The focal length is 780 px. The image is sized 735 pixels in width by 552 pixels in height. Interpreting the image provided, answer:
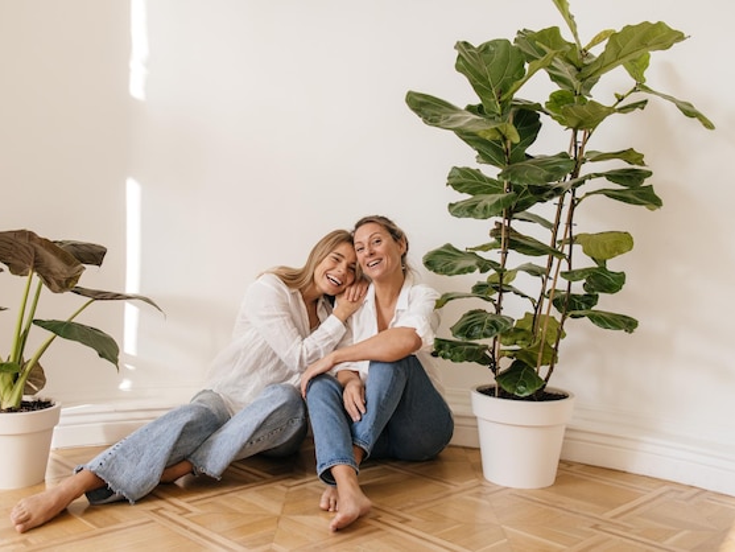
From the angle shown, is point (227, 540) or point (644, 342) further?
point (644, 342)

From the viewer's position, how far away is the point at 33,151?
2731 millimetres

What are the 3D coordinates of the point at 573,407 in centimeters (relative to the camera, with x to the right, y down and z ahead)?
(68, 43, 259)

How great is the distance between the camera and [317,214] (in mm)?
3094

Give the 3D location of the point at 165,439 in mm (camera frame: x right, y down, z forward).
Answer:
(-572, 461, 2196)

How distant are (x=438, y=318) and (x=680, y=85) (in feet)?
3.61

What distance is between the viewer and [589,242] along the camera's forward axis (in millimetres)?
2322

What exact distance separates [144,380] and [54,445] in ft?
1.33

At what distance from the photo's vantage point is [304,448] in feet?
9.47

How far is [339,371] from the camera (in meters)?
2.58

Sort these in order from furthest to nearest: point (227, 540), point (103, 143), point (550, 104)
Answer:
point (103, 143) → point (550, 104) → point (227, 540)

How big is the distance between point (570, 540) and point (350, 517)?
562 mm

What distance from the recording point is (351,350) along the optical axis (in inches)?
97.3

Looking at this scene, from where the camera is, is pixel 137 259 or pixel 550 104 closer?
pixel 550 104

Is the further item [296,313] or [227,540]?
[296,313]

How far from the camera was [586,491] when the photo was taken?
242 cm

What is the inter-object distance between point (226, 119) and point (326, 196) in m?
0.49

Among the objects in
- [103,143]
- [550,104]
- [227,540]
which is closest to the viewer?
[227,540]

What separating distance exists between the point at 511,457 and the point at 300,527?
735mm

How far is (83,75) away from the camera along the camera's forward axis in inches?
111

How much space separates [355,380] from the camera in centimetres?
249

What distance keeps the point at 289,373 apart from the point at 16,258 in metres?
0.98

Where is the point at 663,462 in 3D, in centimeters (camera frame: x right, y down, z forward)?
(97, 61, 258)
